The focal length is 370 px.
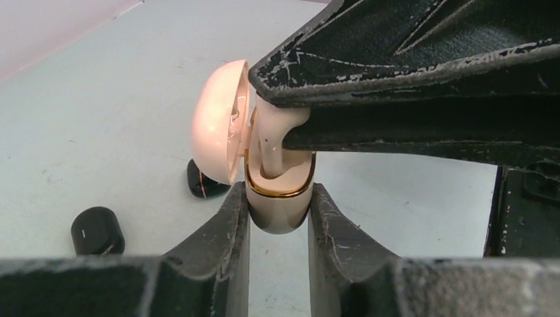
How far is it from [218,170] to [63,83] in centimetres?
56.9

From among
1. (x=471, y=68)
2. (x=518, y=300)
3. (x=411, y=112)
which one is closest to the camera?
(x=518, y=300)

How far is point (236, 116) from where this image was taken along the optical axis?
0.111 meters

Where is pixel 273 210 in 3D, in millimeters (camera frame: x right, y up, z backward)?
(-2, -16, -116)

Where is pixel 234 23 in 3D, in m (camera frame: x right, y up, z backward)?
(-0.082, 0.244, -0.661)

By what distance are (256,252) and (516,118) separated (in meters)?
0.265

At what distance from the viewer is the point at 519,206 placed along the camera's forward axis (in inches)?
13.01

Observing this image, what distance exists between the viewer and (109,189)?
40.1cm

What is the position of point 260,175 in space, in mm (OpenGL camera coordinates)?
(-6, -5, -113)

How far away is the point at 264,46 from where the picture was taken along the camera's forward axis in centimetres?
59.2

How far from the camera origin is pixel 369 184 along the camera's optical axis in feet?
1.217

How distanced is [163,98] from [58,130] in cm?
13.8

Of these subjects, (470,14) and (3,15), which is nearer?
(470,14)

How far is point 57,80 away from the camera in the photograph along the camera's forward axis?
0.577 metres

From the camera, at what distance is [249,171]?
11.4 cm

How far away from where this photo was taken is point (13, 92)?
1.849 ft

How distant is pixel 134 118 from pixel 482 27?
18.47 inches

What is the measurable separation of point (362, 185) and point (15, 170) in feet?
1.298

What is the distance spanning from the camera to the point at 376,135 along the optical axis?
0.101 meters

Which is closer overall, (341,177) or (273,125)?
(273,125)

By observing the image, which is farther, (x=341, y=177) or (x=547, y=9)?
(x=341, y=177)

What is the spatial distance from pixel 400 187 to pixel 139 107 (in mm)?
353

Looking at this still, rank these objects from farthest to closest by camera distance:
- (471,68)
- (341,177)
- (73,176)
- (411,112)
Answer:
(73,176)
(341,177)
(411,112)
(471,68)
